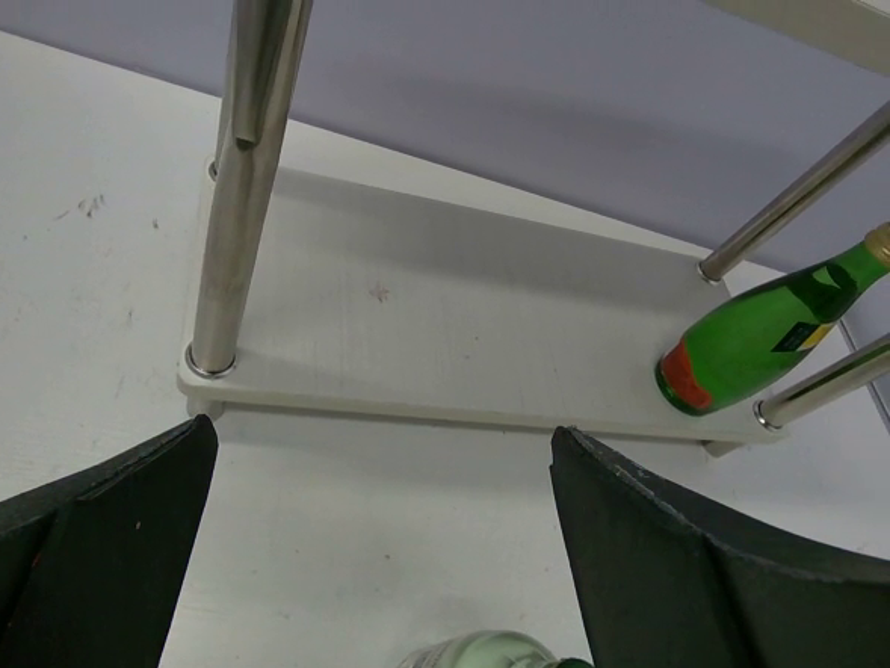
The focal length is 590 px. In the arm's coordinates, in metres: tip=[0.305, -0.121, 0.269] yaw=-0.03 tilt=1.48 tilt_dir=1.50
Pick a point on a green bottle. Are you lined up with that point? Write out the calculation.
Green bottle: pixel (754, 339)
Spot straight below the gripper: (236, 621)
Offset right in the picture ≈ 0.300 m
Offset up in the picture ≈ 0.177 m
Picture right, in the arm's axes = (cos(yaw), sin(yaw)) = (cos(-0.03), sin(-0.03)) = (1.000, -0.030)
Picture up, in the arm's axes = (-sin(yaw), cos(yaw)) = (0.030, 1.000)
Move = offset right × picture right + offset up × picture up = 0.300 × (1.000, -0.030) + 0.177 × (0.030, 1.000) = (0.305, 0.168) m
Goal = tip + move = (0.305, -0.121) + (0.305, 0.168) = (0.610, 0.047) m
Distance to move = √(0.305² + 0.168²) = 0.348 m
Lined up (within 0.02 m)? 0.348 ≥ 0.02, so no
